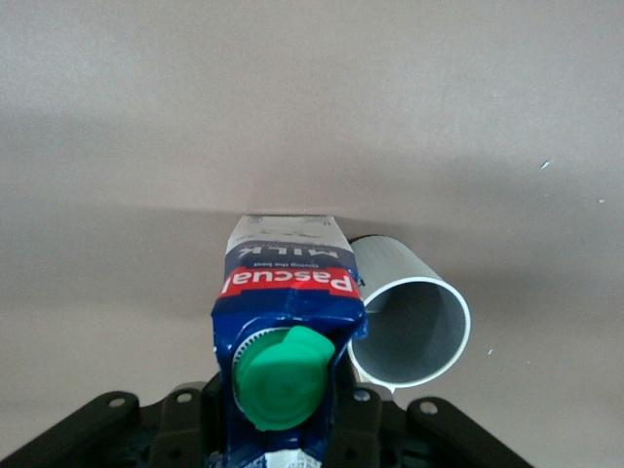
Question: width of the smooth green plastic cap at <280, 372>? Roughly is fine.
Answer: About 0.03 m

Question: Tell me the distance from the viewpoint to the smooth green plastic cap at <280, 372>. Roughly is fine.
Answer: About 0.11 m

